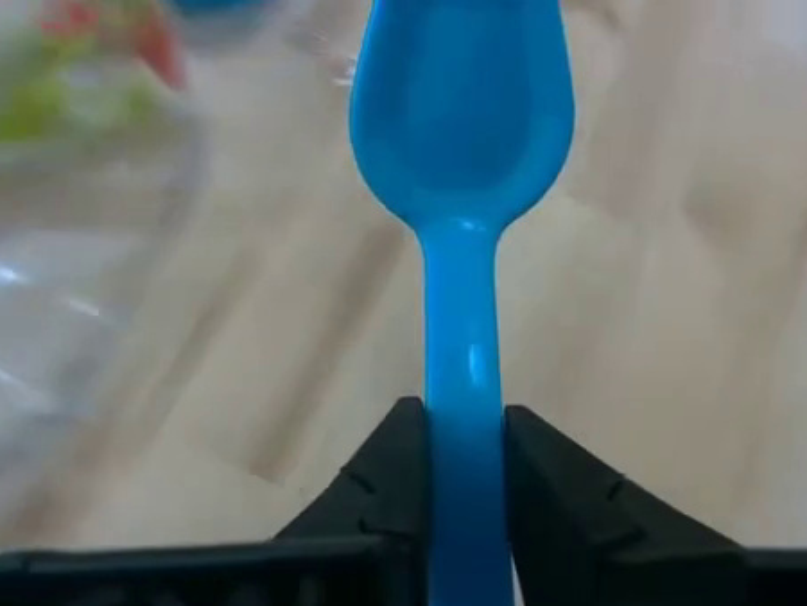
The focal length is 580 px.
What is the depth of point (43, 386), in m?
0.18
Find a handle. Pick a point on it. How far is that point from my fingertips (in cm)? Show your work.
Where the fingertips would meet: at (473, 430), depth ≈ 11.0 cm
Handle: at (472, 581), depth ≈ 8.8 cm
Forward = object depth − fingertip depth = 8.8 − 11.0 = -2.2 cm
Right of the fingertips ≈ -0.2 cm
Down from the fingertips ≈ 1.9 cm
Total distance = √(forward² + right² + down²) = √((-2.2)² + (-0.2)² + 1.9²) = 2.9 cm
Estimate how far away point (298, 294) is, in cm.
19.8
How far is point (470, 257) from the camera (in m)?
0.11
